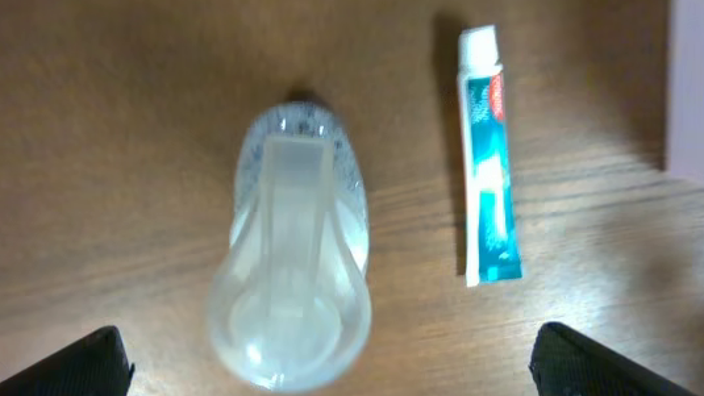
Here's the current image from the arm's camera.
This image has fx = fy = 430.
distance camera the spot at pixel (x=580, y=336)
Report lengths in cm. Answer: Somewhere near 8.5 cm.
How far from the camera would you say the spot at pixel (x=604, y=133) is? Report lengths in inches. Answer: Looks like 9.9 in.
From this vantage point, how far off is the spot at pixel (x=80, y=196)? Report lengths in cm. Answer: The depth is 24.7 cm.
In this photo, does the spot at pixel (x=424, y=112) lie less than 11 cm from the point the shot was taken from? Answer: No.
